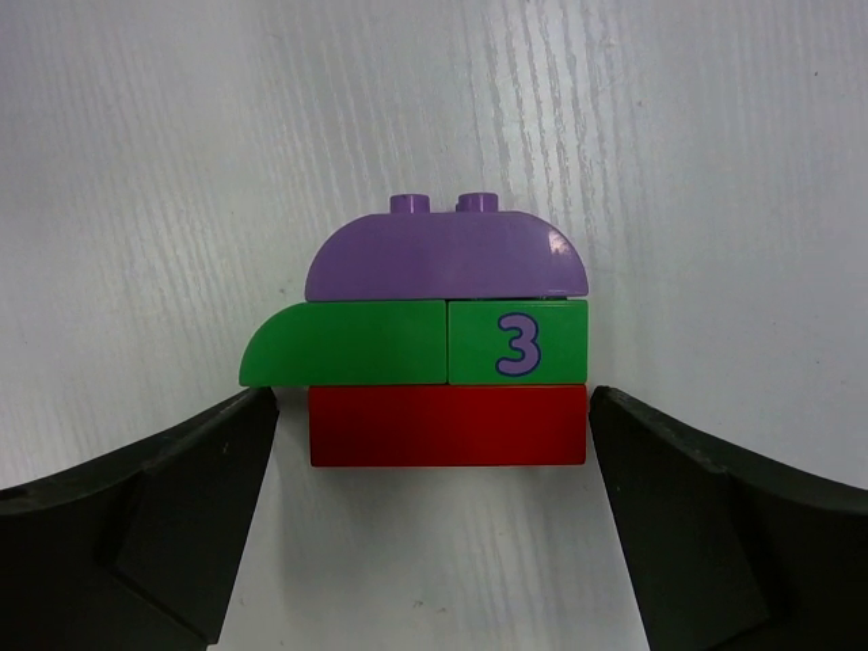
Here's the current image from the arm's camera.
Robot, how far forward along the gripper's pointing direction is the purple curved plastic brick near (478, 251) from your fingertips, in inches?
~0.3 inches
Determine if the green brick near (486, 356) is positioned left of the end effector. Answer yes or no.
no
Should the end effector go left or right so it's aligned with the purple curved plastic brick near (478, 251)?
right
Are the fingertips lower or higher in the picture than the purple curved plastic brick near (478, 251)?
lower
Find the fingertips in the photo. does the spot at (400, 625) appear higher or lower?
lower
